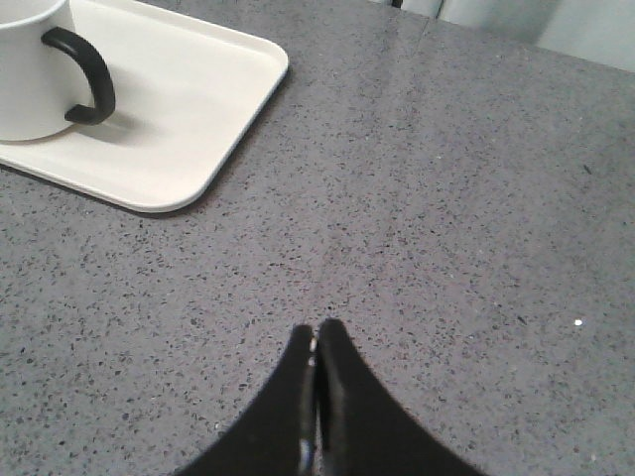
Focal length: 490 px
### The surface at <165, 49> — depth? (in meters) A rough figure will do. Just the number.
0.43

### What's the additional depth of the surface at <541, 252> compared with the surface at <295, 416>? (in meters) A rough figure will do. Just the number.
0.26

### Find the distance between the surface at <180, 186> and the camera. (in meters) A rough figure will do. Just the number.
0.33

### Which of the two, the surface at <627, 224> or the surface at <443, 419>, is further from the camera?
surface at <627, 224>

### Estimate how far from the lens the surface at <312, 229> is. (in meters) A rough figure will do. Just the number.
0.32

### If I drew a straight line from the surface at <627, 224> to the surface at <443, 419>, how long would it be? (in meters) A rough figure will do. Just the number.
0.22

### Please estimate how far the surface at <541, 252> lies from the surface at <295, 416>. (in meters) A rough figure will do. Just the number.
0.30

